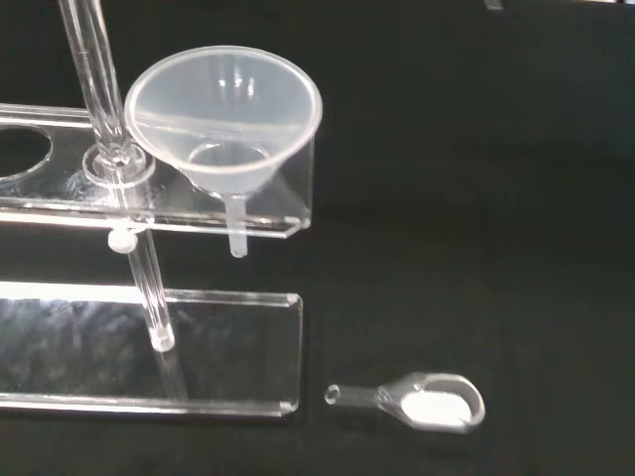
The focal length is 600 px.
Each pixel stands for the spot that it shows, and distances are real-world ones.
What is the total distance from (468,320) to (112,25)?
0.546 metres

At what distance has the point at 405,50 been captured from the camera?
2.404 ft

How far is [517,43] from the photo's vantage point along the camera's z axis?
2.492 ft

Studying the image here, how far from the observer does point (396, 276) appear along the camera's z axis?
0.500 m

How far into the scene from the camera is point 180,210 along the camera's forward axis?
29.0 cm

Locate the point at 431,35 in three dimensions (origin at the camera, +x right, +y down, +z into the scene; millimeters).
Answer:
(138, -255, 759)

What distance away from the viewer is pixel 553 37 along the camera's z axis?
2.541 feet

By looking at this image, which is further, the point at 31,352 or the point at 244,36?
the point at 244,36

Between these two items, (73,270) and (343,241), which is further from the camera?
(343,241)

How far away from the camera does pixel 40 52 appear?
0.687 m

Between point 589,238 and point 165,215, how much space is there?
404 mm

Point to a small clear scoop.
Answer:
(422, 401)

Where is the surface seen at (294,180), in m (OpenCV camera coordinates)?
(-0.013, -0.029, 0.302)

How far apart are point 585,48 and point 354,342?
0.535m

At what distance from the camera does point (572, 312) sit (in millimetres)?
487

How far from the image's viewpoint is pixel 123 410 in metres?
0.408

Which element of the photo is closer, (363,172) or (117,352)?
(117,352)

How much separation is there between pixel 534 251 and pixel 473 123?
0.588ft
